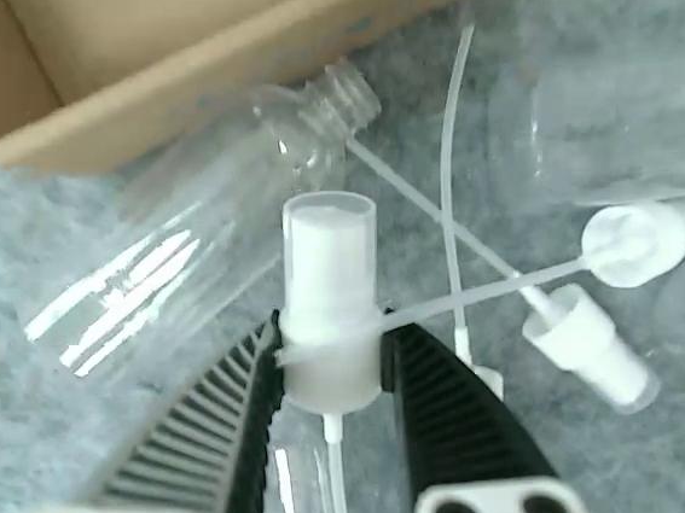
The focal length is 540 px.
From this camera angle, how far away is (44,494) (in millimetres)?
198

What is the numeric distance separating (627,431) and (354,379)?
0.113 metres

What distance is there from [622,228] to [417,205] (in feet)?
0.195

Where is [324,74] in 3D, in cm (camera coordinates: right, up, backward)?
(-0.5, 5.5, -16.6)

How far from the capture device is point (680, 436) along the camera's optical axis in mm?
177

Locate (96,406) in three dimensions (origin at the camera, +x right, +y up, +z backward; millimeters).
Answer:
(-86, -52, -192)

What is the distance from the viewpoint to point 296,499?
0.620 feet

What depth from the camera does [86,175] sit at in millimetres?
179

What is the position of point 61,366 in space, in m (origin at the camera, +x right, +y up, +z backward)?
(-0.098, -0.038, -0.192)

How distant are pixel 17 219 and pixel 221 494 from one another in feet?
0.476

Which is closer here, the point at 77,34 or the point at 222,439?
the point at 222,439

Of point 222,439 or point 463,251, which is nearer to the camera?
point 222,439

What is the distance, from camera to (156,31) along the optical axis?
16.6cm

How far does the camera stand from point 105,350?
0.617ft

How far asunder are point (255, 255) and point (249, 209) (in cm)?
1.5

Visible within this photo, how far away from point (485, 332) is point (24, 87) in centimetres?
15.4

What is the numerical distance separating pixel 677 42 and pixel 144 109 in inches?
5.77

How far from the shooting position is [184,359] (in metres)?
0.185

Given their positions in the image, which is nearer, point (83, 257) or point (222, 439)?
point (222, 439)

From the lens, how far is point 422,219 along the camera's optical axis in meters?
0.172

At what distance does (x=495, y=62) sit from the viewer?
0.530ft
